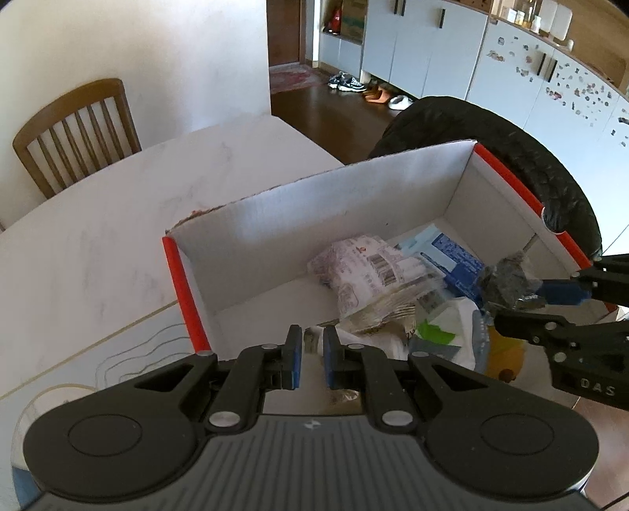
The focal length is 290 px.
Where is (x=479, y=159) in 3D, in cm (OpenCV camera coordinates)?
(16.2, -9.9, 23.8)

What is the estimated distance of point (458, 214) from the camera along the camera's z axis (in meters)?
0.297

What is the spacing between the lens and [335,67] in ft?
7.607

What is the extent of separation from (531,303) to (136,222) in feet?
1.307

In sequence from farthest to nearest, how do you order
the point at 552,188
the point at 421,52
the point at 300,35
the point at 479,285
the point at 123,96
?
the point at 300,35 → the point at 421,52 → the point at 123,96 → the point at 552,188 → the point at 479,285

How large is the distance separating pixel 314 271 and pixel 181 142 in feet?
1.037

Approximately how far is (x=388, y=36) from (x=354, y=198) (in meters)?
2.202

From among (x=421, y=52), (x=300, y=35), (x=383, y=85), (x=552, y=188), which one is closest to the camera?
(x=552, y=188)

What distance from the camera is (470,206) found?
27.5 cm

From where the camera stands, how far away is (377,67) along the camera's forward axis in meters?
1.918

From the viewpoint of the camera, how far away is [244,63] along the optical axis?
0.921 m

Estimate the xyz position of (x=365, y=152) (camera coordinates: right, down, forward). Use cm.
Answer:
(32.5, -66.1, 166.1)

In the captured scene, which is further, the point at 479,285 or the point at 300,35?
the point at 300,35

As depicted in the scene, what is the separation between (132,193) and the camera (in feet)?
1.108

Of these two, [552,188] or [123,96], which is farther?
[123,96]

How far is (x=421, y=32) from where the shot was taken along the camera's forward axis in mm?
1402

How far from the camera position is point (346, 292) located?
0.671 ft

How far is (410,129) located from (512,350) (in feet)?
1.613

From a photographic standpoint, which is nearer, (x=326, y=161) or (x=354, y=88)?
(x=326, y=161)

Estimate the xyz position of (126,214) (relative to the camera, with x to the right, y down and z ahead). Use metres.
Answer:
(-0.234, -0.061, 0.316)

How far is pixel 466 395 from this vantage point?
63 millimetres

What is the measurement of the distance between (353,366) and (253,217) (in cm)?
12.4

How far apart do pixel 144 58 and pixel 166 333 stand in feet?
3.207
